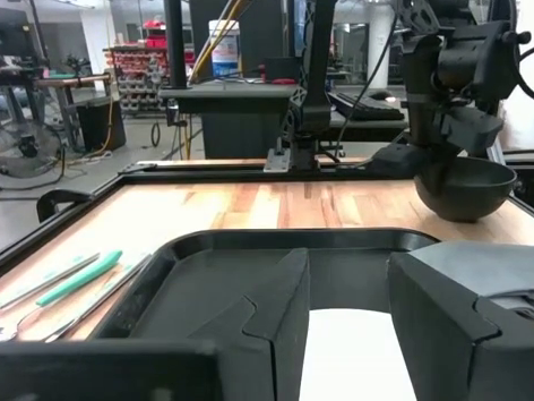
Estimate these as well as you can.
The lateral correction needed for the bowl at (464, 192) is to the right.
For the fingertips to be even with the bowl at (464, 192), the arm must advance 15 inches.
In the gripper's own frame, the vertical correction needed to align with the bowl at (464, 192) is 4 inches down.
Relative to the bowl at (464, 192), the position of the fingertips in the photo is lower.
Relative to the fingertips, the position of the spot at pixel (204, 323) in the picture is lower.
